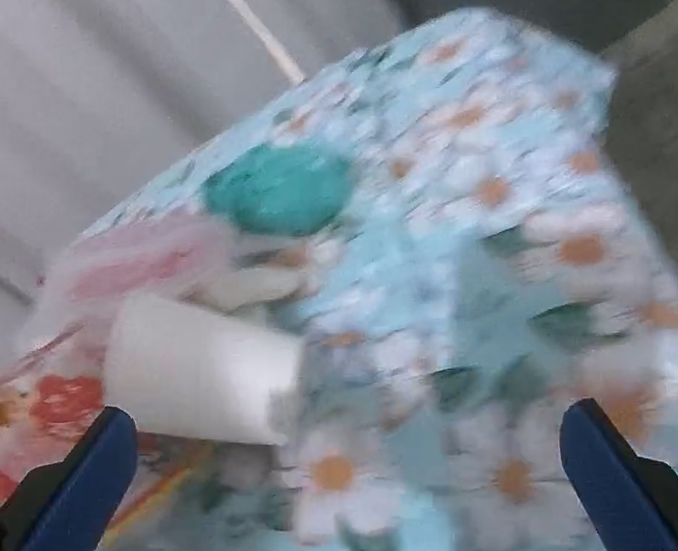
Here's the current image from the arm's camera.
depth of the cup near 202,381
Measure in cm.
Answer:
22.2 centimeters
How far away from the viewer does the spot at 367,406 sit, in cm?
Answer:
23.9 centimeters
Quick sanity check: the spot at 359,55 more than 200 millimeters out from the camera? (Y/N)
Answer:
Y
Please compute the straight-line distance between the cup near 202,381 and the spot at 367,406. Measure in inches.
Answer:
3.0 inches
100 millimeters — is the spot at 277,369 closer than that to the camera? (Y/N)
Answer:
N
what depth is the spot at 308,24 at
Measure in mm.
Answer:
1041 millimeters
